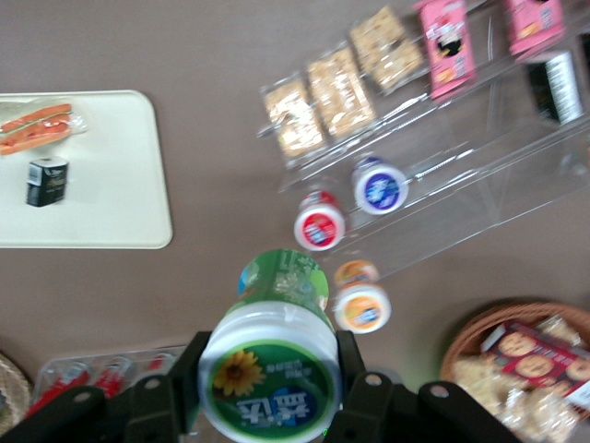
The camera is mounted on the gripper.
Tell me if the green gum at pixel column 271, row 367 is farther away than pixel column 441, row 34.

Nope

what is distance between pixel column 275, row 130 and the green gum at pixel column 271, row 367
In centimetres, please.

About 47.5 centimetres

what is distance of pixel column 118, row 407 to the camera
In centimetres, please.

About 10.1 centimetres

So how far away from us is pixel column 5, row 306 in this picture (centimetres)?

About 70.8 centimetres

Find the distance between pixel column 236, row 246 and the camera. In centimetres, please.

About 62.8 centimetres

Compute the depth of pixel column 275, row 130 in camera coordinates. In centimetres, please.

About 55.6 centimetres

